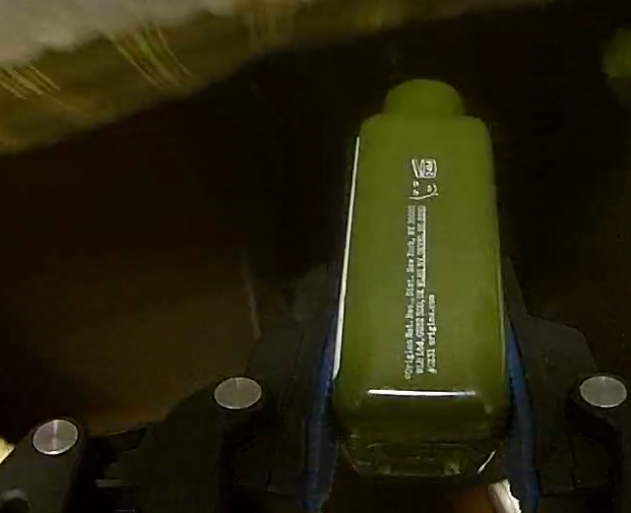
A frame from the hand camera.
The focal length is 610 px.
[request] How far away from the viewer does the surface at 509,315 sit? No need to be exact. Use a full sentence.
[reply] The range from the camera to the surface at 509,315 is 9 cm.
[request] Distance between the surface at 423,96 and the surface at 46,42 please
No need to be exact. Use a full sentence.
[reply] A straight line from the surface at 423,96 to the surface at 46,42 would be 8 cm long.
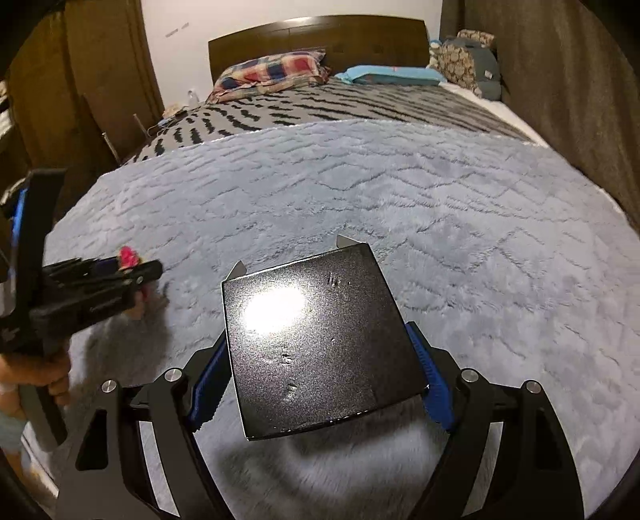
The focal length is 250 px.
[request] How far away from the viewer does the surface at 403,236 sit? No need to be exact. Use a full sentence.
[reply] The range from the camera to the surface at 403,236 is 21 cm.
[request] Distance between the surface at 451,185 and the surface at 357,384 please
No need to be exact. Use a full sentence.
[reply] A straight line from the surface at 451,185 to the surface at 357,384 would be 28 cm long.
